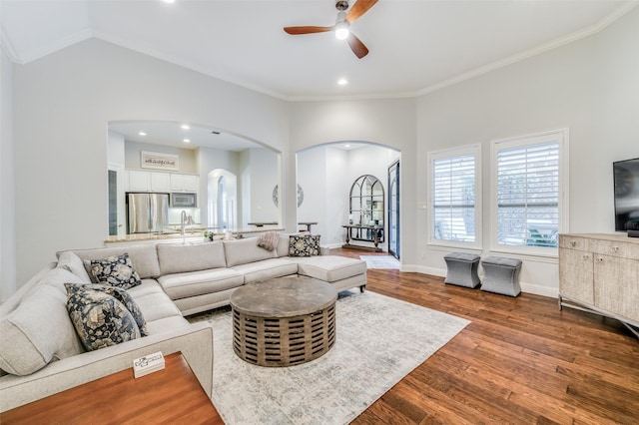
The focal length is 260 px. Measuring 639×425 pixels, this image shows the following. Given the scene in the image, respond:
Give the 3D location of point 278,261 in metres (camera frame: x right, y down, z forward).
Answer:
(-0.62, 0.74, 3.96)

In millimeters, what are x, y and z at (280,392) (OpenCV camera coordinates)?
(-279, 1274, 1870)

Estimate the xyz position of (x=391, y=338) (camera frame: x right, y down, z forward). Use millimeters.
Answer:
(716, 1249, 2615)

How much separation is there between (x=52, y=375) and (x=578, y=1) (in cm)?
524

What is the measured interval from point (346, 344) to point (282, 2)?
11.8ft

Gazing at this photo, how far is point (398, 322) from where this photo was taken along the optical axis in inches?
117

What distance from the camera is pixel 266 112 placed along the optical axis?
16.7ft

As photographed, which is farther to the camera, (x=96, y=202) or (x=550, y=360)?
(x=96, y=202)

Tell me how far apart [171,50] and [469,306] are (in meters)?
5.39

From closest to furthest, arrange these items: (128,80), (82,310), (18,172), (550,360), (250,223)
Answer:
1. (82,310)
2. (550,360)
3. (18,172)
4. (128,80)
5. (250,223)

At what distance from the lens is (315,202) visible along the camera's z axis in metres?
8.36

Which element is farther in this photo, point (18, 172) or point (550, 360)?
point (18, 172)

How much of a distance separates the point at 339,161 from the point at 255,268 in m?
5.92

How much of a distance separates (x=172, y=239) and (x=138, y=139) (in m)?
4.29

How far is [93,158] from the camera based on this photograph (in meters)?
3.37

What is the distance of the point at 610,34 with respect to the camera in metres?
3.15

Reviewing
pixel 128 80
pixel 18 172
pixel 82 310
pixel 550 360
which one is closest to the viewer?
pixel 82 310

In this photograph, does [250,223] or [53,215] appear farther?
[250,223]

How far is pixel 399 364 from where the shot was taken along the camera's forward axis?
7.21 ft

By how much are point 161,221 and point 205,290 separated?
503 cm

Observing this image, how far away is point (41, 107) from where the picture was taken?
3.10 meters

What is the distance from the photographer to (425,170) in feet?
16.6

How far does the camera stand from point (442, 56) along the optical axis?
394 cm
